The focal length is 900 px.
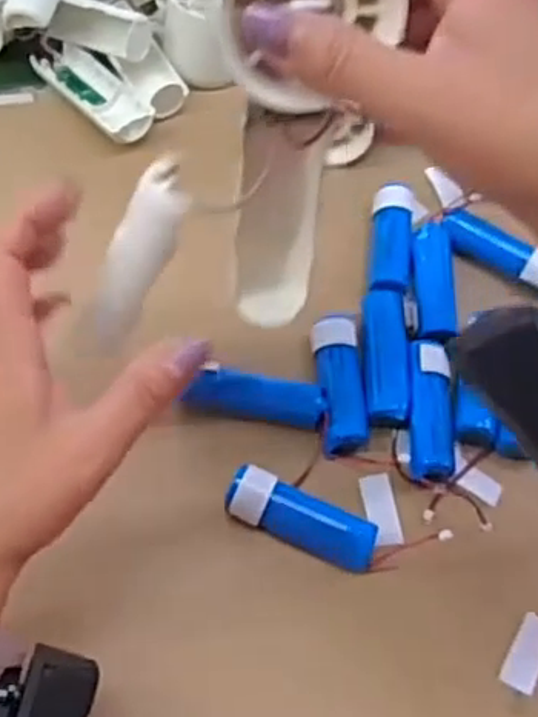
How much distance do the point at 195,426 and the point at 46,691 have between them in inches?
6.21

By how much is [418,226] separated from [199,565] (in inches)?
9.05

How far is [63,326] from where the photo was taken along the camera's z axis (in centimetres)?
39.8

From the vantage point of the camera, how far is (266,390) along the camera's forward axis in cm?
45.5

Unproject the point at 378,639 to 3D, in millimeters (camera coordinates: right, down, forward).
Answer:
(51, 133, 438)

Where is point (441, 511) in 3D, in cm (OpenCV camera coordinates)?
(8.4, 7.5, 45.6)

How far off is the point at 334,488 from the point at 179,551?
0.275 feet

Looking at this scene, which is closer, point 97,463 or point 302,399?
point 97,463

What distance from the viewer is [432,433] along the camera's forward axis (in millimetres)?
459

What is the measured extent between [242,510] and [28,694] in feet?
0.447

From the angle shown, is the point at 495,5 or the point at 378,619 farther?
the point at 378,619

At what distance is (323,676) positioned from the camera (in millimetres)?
436

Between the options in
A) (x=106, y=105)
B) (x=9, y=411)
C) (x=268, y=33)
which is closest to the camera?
(x=268, y=33)

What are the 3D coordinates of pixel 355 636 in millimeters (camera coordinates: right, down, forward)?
(41, 133, 440)

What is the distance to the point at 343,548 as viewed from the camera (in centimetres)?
42.7

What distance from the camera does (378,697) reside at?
0.432 metres

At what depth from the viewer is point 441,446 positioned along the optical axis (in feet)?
1.499

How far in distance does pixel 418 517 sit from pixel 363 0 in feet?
0.849

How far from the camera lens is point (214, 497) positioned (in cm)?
44.7

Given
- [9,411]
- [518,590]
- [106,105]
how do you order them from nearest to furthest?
1. [9,411]
2. [518,590]
3. [106,105]

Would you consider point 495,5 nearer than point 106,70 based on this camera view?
Yes

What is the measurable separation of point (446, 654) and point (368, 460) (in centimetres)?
9.7

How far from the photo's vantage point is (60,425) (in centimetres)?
31.4
